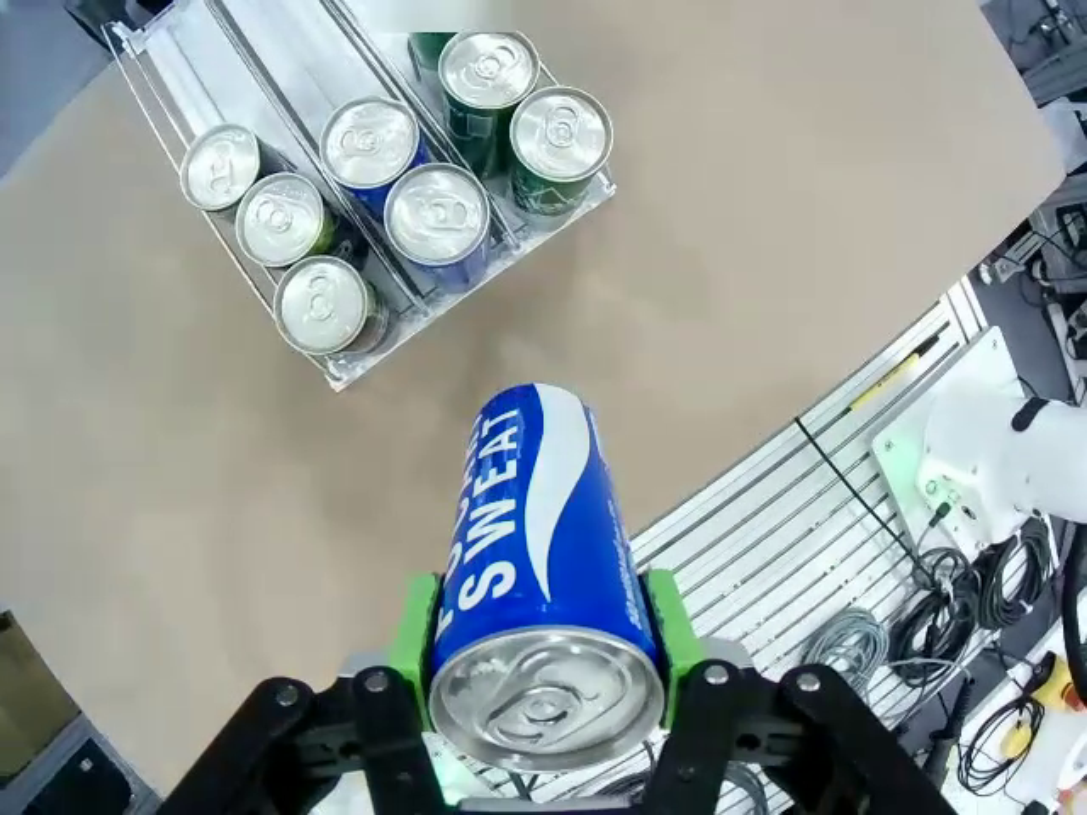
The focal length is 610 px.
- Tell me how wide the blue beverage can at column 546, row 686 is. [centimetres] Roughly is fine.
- 4 cm.
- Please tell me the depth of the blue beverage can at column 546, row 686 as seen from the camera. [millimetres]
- 113 mm.
